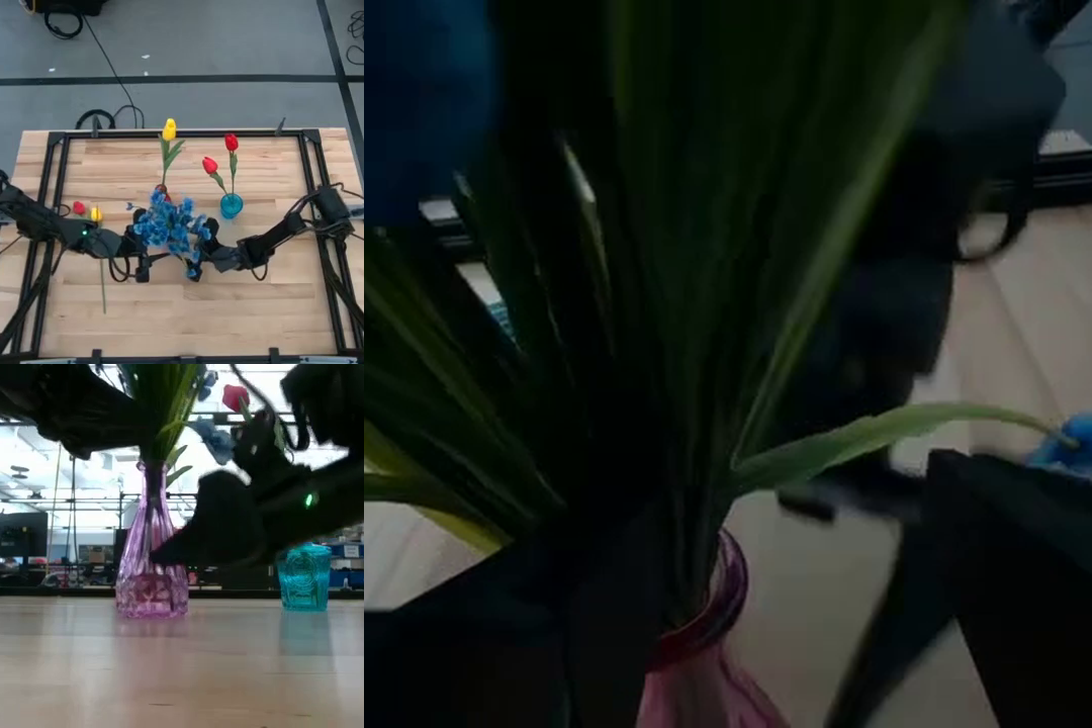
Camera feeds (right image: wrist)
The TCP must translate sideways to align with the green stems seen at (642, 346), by 1.0 inches left.
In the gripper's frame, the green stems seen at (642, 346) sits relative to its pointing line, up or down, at 1.1 inches up.
